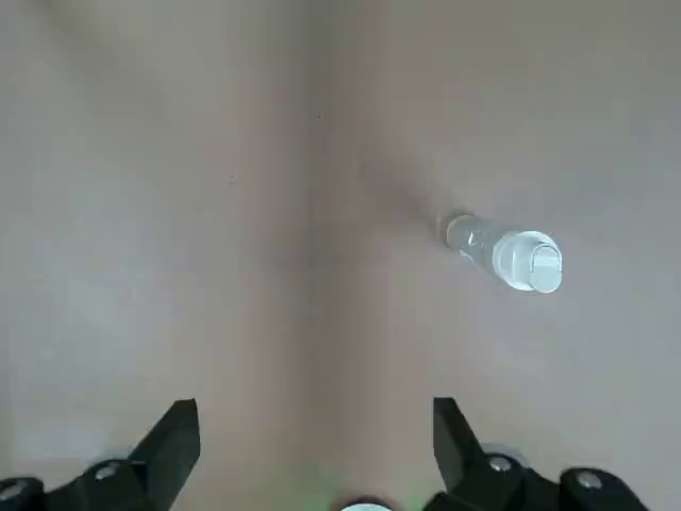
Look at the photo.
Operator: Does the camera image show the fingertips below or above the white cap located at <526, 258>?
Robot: Below.
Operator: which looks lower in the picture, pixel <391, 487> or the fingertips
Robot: Pixel <391, 487>.
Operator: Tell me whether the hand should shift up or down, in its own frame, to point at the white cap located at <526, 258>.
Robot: Up.
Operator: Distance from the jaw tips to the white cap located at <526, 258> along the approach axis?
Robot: ~9.3 in.
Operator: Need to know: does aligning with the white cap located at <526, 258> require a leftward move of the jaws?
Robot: No.
